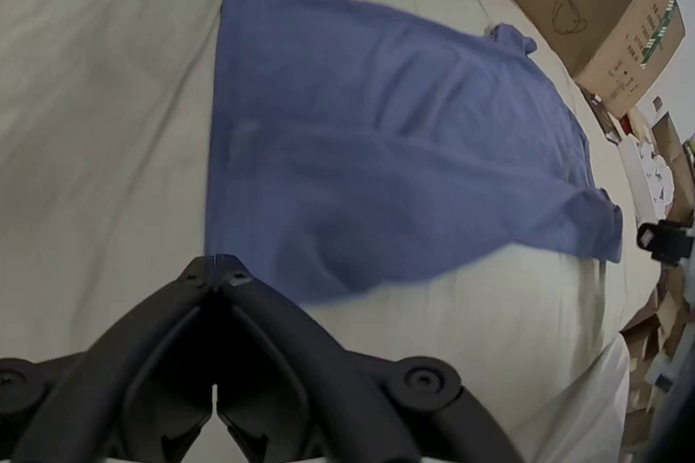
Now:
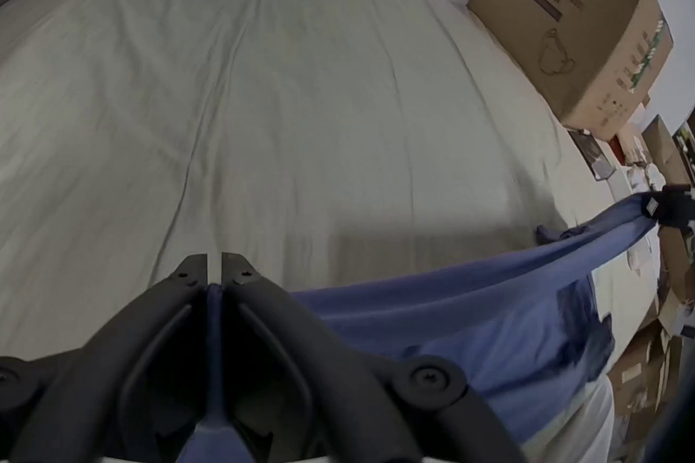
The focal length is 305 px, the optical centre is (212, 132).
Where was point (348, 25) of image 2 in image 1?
out of view
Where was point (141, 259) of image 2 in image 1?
[167, 80]
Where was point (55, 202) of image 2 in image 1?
[83, 40]
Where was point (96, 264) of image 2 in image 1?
[119, 84]
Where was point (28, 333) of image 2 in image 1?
[31, 151]
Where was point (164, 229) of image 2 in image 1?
[193, 58]
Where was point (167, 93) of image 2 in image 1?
out of view
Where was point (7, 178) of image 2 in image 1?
[36, 27]
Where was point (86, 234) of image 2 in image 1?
[111, 61]
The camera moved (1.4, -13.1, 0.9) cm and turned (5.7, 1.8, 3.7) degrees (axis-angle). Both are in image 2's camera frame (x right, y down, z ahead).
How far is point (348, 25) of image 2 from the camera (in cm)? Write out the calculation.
In image 1: out of view, so can't triangulate
Estimated depth ≈ 55.0 cm
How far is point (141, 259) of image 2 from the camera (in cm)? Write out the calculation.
In image 1: (167, 80)
Lens distortion: too large to triangulate
Estimated depth ≈ 25.4 cm
